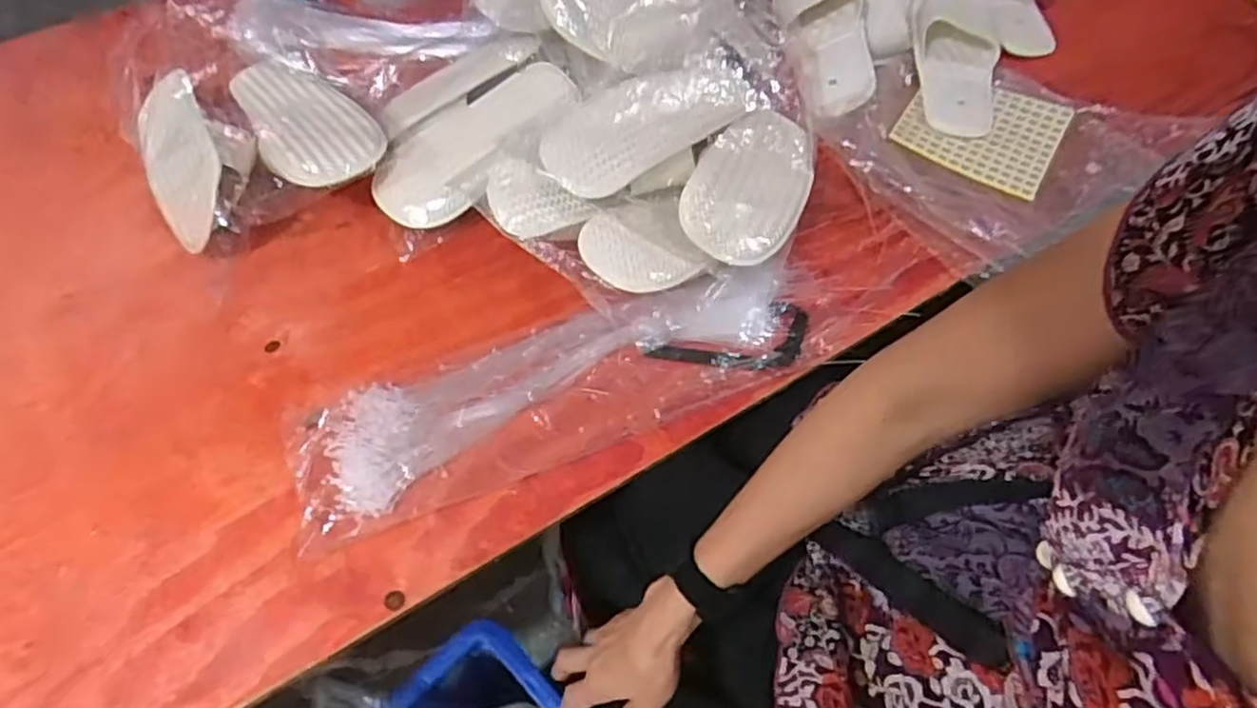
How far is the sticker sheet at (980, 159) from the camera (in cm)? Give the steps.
Edges: (908, 102), (1052, 161)
Real span parallel to the image plane ≈ 18.0 cm
Span in the image = √((1052 − 908)² + (161 − 102)²) = 156 px
Focal length ≈ 710 px
Distance = focal length × real span / span in the image = 710 × 18.0 / 156 = 81.9 cm
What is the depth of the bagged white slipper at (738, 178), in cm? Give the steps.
Edges: (785, 116), (712, 257)
Real span parallel to the image plane ≈ 15.9 cm
Span in the image = √((785 − 712)² + (257 − 116)²) = 159 px
Distance = focal length × real span / span in the image = 710 × 15.9 / 159 = 71.0 cm
